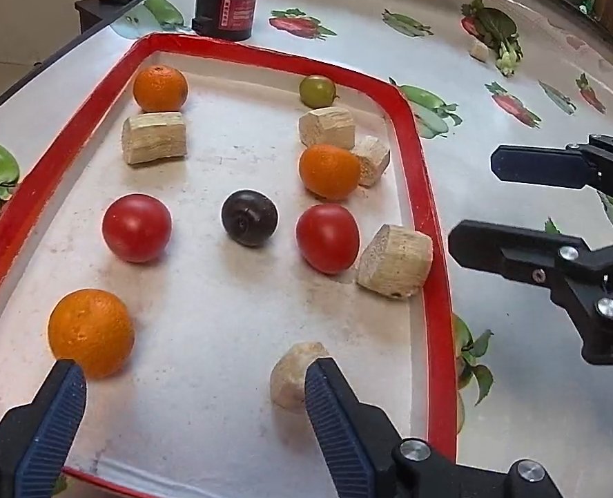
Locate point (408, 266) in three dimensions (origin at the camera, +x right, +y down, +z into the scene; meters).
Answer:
(0.049, 0.008, 0.200)

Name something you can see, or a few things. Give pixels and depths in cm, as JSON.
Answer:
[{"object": "shallow white tray", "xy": [416, 190], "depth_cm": 25.4}, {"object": "dark plum", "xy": [248, 215], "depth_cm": 20.1}]

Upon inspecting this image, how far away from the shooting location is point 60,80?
239mm

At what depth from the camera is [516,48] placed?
57.1cm

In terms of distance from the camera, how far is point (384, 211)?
0.261 m

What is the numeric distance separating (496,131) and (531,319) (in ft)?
0.717

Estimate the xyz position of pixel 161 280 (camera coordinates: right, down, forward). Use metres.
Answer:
(-0.066, 0.015, 0.187)

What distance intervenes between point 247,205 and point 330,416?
0.410 ft

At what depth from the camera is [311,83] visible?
0.986 feet

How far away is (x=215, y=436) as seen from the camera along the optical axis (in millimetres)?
151

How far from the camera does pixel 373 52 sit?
425 millimetres

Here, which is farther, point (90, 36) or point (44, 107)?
point (90, 36)

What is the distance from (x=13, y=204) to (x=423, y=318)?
20.4cm

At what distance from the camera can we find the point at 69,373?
0.304 ft

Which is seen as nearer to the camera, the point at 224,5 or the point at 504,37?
the point at 224,5

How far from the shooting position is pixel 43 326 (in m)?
0.155

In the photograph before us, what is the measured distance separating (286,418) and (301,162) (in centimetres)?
13.7
